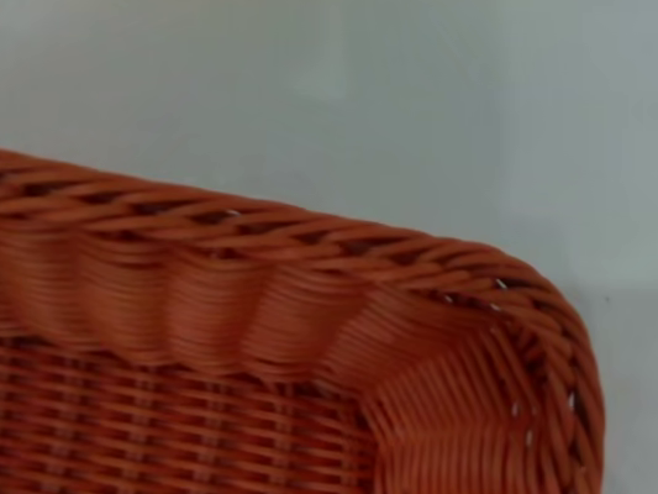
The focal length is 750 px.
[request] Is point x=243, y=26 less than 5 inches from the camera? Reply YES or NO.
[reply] NO
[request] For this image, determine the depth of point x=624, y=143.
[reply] 11.3 inches
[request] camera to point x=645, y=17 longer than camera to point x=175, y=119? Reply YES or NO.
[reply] YES
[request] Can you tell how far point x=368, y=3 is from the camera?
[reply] 10.9 inches
